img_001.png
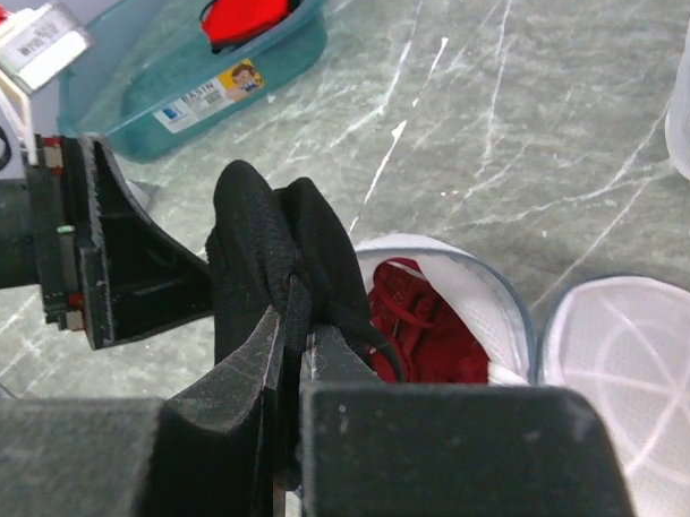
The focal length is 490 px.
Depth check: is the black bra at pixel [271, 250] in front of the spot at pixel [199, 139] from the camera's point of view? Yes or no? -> yes
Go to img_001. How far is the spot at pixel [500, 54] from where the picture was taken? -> approx. 491 millimetres
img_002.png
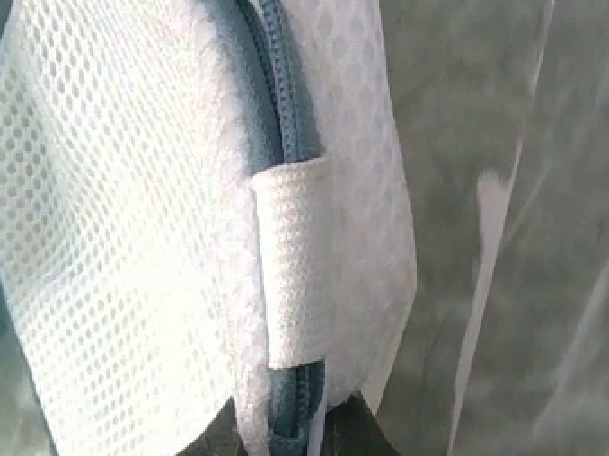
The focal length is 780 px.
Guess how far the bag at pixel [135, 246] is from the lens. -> approx. 172 millimetres
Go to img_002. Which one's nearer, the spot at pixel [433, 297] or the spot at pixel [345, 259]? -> the spot at pixel [345, 259]
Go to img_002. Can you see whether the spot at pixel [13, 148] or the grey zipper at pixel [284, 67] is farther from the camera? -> the spot at pixel [13, 148]
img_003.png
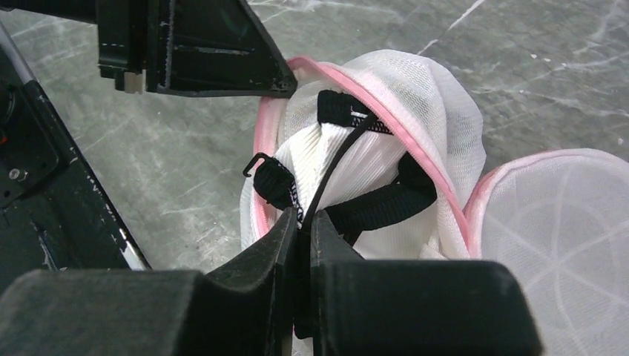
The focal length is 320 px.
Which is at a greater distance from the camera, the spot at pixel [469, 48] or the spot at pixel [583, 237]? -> the spot at pixel [469, 48]
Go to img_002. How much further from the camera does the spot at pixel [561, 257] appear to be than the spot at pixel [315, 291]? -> approx. 28 millimetres
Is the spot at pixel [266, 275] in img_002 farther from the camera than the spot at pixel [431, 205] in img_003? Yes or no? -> no
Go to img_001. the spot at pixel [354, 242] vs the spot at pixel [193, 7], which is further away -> the spot at pixel [193, 7]
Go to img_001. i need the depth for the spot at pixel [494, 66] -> approx. 488 millimetres
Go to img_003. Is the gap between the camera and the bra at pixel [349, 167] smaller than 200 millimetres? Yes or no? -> yes
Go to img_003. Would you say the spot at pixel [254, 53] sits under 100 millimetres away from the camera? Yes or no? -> no
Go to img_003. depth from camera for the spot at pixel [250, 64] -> approx. 179 millimetres
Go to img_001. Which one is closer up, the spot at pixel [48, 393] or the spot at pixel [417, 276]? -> the spot at pixel [417, 276]
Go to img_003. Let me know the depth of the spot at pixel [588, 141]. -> approx. 246 millimetres
